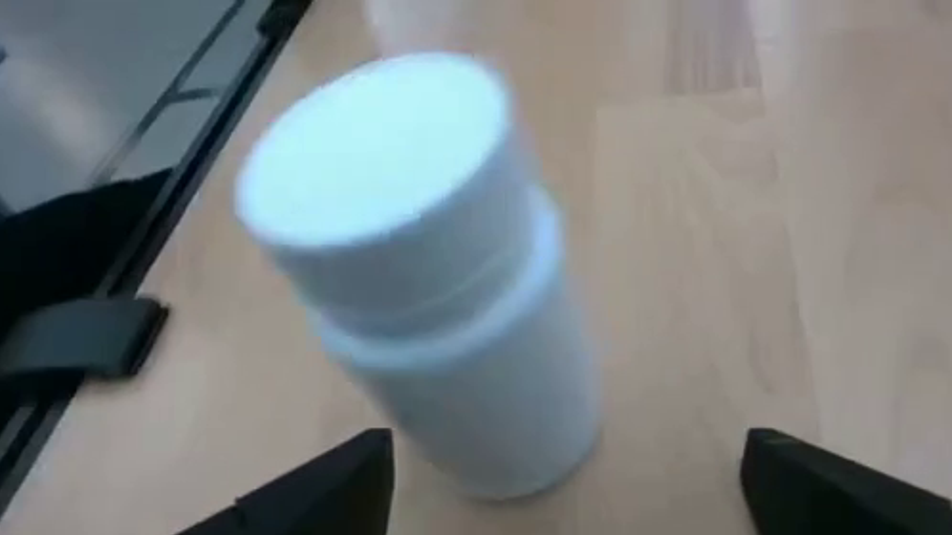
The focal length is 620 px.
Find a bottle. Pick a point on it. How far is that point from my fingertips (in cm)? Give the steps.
Where the fingertips would meet: pixel (567, 453), depth ≈ 10.9 cm
Bottle: pixel (396, 209), depth ≈ 6.6 cm
Ahead = object depth - fingertip depth = 6.6 - 10.9 = -4.3 cm
Right of the fingertips ≈ -2.2 cm
Down from the fingertips ≈ -3.3 cm
Total distance = √(ahead² + right² + down²) = √((-4.3)² + (-2.2)² + (-3.3)²) = 5.8 cm
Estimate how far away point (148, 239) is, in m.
0.205
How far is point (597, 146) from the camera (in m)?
0.173
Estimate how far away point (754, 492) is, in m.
0.104
